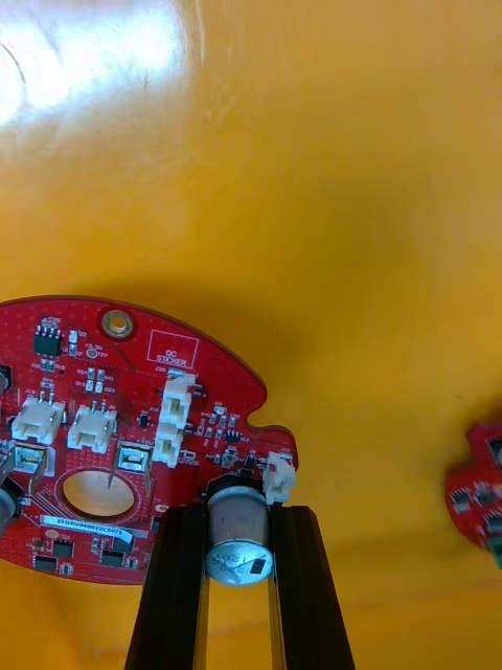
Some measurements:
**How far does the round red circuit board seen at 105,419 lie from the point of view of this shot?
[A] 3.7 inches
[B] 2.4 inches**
[A]

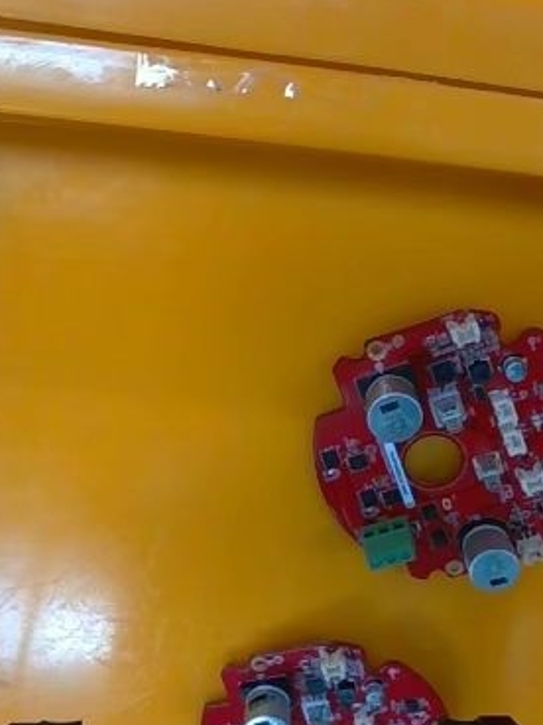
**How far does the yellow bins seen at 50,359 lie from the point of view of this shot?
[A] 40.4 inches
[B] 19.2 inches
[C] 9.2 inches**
[C]

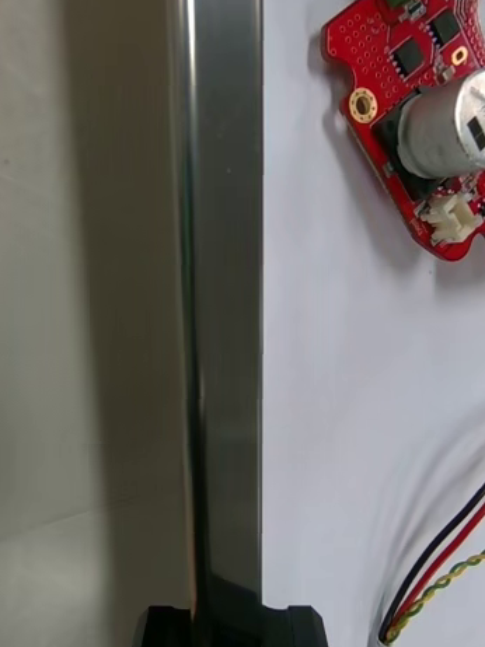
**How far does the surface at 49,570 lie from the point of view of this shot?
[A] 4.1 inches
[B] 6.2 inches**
[A]

